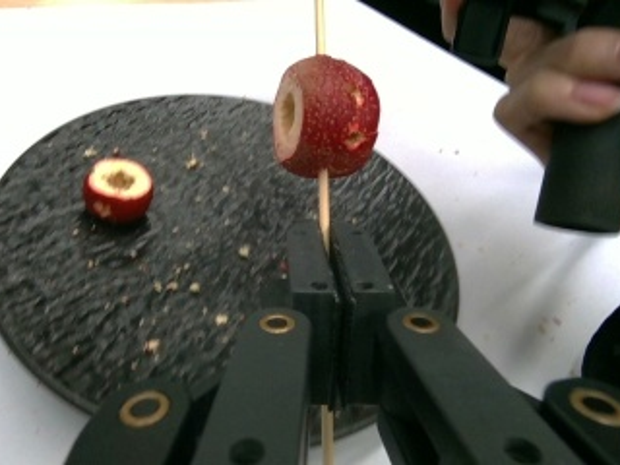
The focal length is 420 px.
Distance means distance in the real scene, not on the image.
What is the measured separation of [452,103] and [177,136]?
0.28 metres

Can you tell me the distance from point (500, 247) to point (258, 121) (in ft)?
0.55

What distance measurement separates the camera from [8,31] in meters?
0.29

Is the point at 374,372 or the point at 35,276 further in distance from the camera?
the point at 35,276

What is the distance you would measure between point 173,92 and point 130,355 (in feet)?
0.70

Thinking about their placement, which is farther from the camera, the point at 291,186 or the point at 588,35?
the point at 291,186

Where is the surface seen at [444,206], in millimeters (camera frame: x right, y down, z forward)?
(87, -17, 280)

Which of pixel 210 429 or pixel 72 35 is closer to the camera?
pixel 210 429

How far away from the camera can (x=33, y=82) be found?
10.11 inches

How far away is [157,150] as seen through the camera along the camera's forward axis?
0.728 feet

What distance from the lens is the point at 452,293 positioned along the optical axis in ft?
0.63

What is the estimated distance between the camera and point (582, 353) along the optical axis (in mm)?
219

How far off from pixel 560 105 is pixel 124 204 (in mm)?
163

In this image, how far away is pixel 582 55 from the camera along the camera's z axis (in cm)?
13.0

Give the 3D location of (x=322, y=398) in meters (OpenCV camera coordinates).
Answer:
(0.002, 0.031, 0.080)

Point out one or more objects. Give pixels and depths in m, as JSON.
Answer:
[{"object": "plate", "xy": [53, 299], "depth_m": 0.143}]

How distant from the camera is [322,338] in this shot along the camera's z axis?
7.9cm

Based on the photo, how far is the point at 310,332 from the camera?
7.1cm
